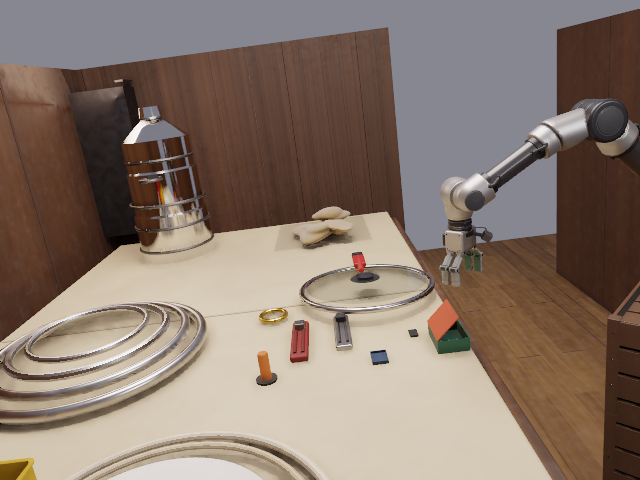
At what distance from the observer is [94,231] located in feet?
10.848

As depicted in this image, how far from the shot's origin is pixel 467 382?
1287mm

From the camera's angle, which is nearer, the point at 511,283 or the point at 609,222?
the point at 609,222

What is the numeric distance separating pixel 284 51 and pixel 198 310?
2026 millimetres

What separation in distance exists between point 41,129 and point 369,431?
8.450 feet

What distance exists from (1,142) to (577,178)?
3.318 metres

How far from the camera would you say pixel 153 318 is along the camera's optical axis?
6.401 feet

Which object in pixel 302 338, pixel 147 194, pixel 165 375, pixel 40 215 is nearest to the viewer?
pixel 165 375

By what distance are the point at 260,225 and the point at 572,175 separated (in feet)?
7.004

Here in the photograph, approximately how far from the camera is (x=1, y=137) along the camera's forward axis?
246.2cm

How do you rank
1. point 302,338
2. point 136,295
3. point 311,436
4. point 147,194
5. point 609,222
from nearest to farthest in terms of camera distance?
point 311,436 → point 302,338 → point 136,295 → point 147,194 → point 609,222

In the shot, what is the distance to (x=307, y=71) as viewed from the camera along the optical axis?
3351mm

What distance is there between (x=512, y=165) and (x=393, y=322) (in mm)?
641

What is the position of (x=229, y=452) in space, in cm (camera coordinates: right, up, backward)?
(-20.3, -47.7, -114.7)

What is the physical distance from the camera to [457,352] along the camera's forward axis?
143.1 centimetres

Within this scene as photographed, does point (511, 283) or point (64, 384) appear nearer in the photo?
point (64, 384)

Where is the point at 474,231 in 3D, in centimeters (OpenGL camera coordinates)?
(42.7, 2.3, -141.0)

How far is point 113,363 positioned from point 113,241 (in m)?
2.301

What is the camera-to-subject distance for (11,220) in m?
2.458

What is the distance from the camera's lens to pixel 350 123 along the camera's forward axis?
3448mm

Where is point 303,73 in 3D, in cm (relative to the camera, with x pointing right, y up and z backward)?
(-10.8, 109.4, -335.4)

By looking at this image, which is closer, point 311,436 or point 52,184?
point 311,436

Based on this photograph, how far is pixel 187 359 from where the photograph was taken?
1.538 meters
